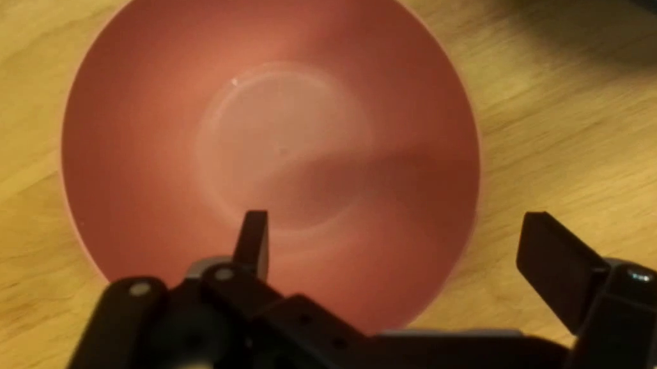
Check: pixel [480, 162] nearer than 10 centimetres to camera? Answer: nope
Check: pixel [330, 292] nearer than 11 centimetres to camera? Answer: nope
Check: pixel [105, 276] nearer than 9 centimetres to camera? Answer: nope
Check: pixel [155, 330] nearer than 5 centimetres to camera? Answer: nope
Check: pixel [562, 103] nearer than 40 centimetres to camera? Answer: yep
